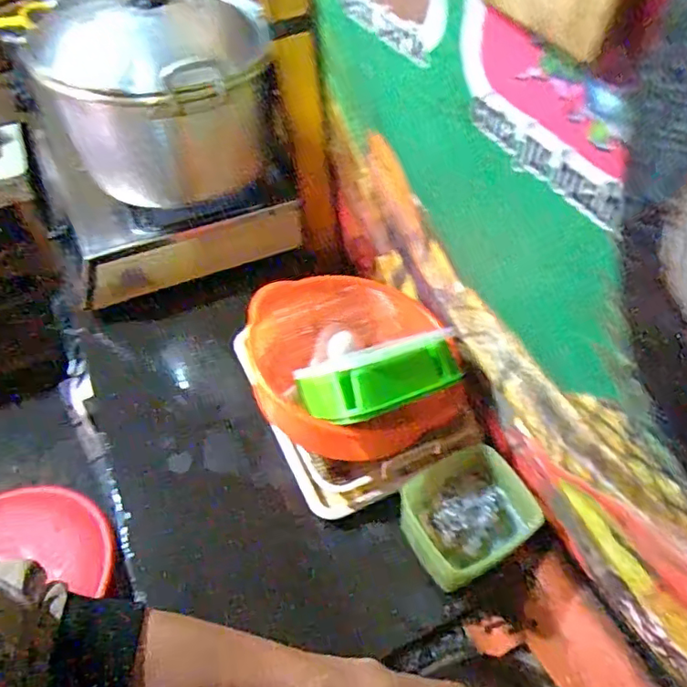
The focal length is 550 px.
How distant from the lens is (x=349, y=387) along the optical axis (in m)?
0.591

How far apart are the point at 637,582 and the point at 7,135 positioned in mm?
1612

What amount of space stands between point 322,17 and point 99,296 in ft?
1.803

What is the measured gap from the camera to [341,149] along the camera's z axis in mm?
783

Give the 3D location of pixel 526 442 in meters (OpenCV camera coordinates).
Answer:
(0.212, 0.115, 0.630)

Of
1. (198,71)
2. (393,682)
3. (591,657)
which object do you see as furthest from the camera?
(198,71)

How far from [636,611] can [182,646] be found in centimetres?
42.9

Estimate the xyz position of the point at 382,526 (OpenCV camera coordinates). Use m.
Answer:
(0.049, 0.225, 0.678)

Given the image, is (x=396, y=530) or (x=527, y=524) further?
(x=396, y=530)

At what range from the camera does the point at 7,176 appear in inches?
52.21

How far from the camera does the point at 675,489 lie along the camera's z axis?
0.404 meters

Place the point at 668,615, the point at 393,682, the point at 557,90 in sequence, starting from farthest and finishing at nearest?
the point at 668,615 → the point at 393,682 → the point at 557,90

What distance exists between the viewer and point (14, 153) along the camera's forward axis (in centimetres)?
137.8

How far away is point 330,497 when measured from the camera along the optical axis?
2.209 feet

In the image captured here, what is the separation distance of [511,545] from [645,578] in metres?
0.136

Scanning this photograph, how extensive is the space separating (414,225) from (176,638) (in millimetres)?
486

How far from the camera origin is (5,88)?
141.1cm

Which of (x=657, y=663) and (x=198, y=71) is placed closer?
(x=657, y=663)

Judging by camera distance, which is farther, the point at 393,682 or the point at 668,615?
the point at 668,615

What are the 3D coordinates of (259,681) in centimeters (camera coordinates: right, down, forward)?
(-5.5, 22.4, 36.9)

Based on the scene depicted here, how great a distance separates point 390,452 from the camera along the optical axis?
2.145ft

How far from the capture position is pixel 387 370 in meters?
0.611

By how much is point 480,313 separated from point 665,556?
11.15 inches
